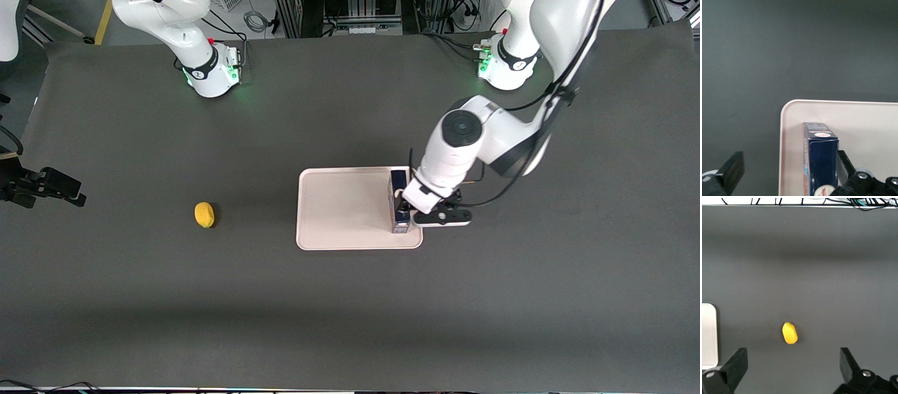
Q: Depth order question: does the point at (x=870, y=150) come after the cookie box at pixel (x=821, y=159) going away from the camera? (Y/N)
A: Y
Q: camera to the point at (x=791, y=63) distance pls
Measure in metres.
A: 0.313 meters
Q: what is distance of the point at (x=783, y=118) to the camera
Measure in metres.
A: 0.311 meters
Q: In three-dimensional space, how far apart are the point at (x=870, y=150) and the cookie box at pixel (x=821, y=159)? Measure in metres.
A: 0.186 meters
